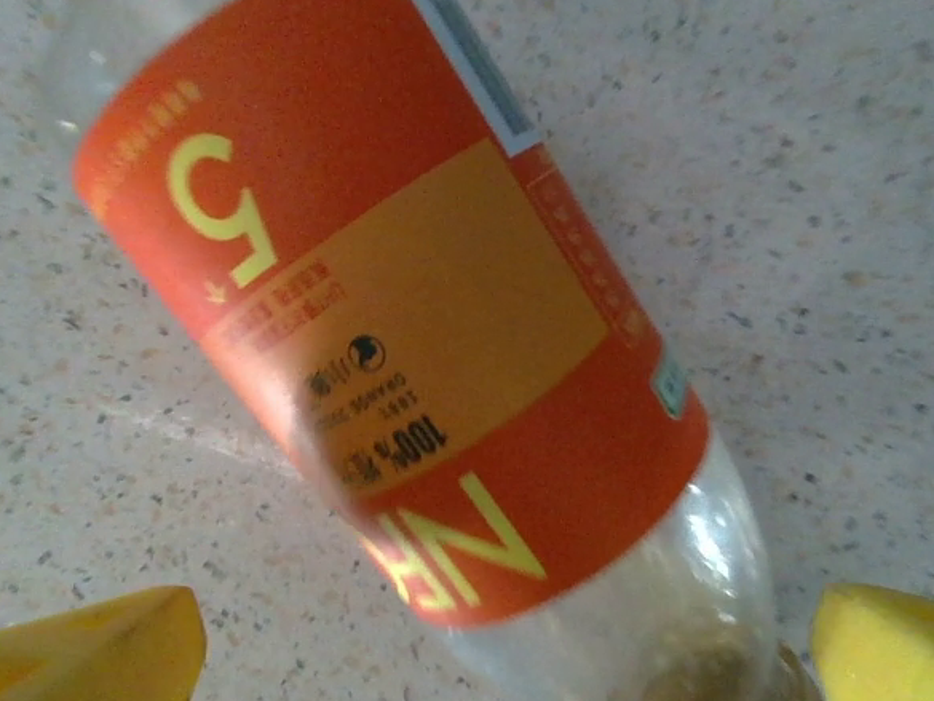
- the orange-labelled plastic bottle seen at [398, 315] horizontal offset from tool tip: 1.2 centimeters left
